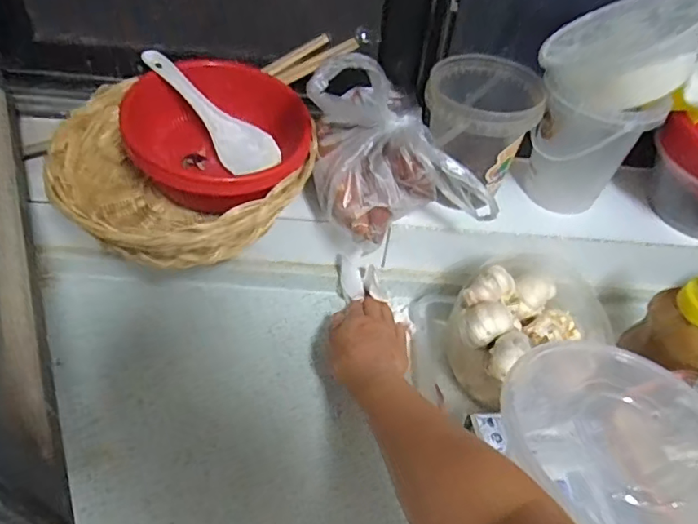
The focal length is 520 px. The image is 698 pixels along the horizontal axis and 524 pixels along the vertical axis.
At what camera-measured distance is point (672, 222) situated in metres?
0.621

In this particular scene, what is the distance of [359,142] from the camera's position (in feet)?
1.687

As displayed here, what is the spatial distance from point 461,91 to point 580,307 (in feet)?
0.907

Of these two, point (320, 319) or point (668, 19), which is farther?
point (320, 319)

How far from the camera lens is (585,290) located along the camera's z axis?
0.570 meters

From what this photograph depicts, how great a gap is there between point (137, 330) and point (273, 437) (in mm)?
205

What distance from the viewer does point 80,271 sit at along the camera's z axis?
2.053ft

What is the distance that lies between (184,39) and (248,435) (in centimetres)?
47.6

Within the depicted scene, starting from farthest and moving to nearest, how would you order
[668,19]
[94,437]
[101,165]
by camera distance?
[101,165] > [94,437] > [668,19]

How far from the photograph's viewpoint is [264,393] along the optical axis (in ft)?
1.787

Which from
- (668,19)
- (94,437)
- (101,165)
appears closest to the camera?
(668,19)

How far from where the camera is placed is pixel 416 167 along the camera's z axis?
21.88 inches

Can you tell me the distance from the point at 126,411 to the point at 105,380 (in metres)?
0.045

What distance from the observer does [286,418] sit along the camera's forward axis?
53.2 cm

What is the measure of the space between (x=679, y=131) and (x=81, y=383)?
67.2cm

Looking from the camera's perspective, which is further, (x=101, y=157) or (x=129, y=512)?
(x=101, y=157)

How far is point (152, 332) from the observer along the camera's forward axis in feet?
1.936

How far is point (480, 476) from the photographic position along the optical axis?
33.2 centimetres

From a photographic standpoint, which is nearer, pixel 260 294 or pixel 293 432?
pixel 293 432

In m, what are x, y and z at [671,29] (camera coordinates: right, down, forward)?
(0.277, -0.199, 0.449)

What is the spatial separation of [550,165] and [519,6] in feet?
0.701

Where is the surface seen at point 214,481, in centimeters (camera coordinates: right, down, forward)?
(-12.6, 20.6, 49.2)

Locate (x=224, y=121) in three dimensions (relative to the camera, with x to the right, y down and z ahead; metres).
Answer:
(-0.132, -0.149, 0.554)
